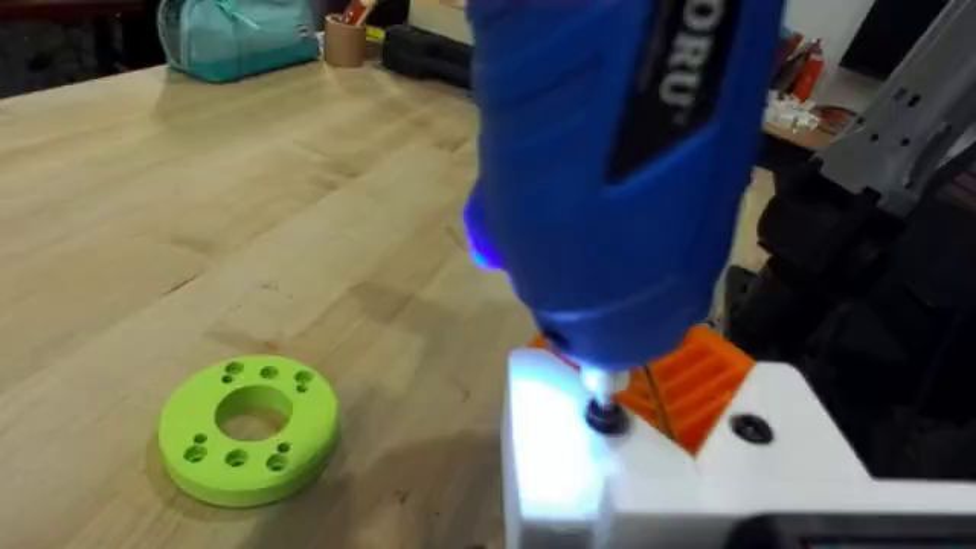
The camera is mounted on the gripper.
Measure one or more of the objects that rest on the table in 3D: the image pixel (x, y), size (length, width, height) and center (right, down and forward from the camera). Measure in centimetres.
1. green plastic disc: [215, 468], [8.6, 8.6, 2.1], [-12.7, 8.5, 30.0] cm

